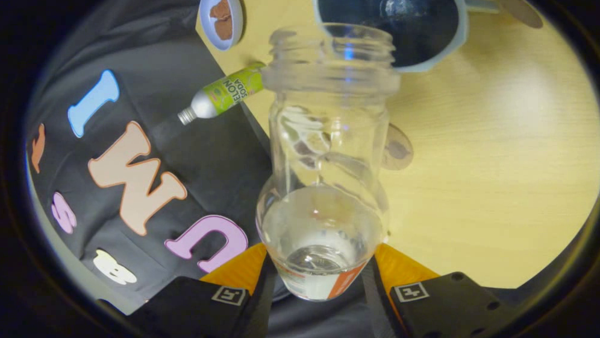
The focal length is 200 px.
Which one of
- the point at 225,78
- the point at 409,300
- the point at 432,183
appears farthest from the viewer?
the point at 225,78

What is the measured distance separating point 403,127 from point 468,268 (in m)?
0.421

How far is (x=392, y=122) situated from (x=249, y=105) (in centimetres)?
41.6

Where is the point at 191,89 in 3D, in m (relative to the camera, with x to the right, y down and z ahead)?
(-0.377, -0.303, 0.546)

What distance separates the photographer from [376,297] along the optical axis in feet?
0.232

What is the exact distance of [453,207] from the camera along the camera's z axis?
0.235m

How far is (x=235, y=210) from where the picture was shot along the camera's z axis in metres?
0.680

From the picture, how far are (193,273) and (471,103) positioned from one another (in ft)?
3.164

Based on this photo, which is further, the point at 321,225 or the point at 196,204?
the point at 196,204

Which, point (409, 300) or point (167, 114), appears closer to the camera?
point (409, 300)

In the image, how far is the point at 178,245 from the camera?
58.4 cm

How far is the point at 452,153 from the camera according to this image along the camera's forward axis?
0.187m

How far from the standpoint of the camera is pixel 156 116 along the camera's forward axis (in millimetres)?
507

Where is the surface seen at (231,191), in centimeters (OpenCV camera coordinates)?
(-24.5, 9.2, 66.6)

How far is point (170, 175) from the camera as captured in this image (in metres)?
0.562

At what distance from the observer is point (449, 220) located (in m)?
0.257

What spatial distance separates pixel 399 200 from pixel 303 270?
0.319 metres

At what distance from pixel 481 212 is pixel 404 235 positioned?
0.832 feet

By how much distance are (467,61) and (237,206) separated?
74.2 centimetres

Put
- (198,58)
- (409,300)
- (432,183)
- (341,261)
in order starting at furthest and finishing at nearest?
(198,58) > (432,183) > (341,261) > (409,300)

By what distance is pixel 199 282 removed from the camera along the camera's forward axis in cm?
7.4

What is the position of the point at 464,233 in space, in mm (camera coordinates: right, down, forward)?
(285, 136, 241)

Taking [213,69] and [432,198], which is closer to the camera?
[432,198]
